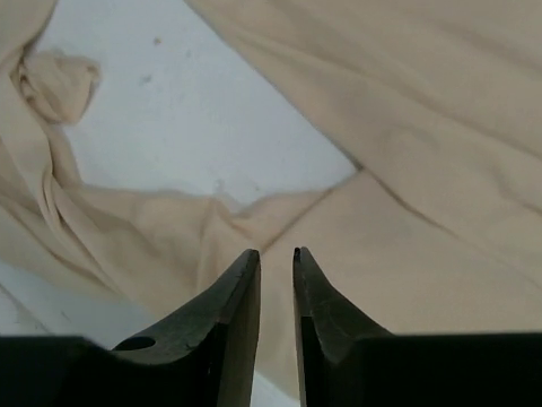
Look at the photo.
does the surface at (29, 384) sit closer to the lens than the surface at (431, 83) does
Yes.
Give an estimate of the distance between the surface at (407, 25) and the surface at (373, 28). Answer in a sentence.
They're about 2.1 cm apart.
Determine whether the surface at (434, 195) is located at a distance greater than 50 cm from the camera.
No.
I need to know: is the surface at (163, 261) over 40 cm from the camera?
No.
Range to the surface at (407, 25)? Tell me briefly.
About 27.3 cm from the camera.
